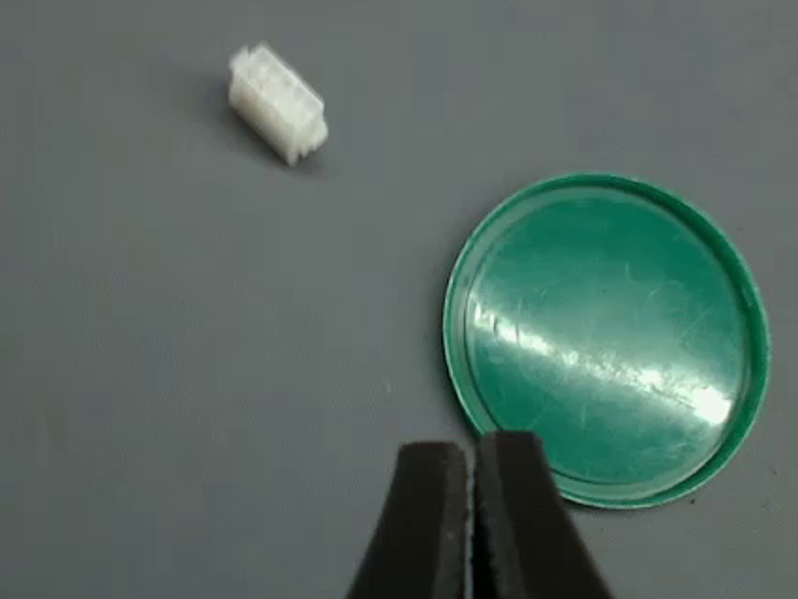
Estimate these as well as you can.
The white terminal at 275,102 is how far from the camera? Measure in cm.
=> ~28.2 cm
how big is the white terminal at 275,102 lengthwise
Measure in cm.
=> ~3.1 cm
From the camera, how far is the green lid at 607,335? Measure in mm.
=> ~296 mm
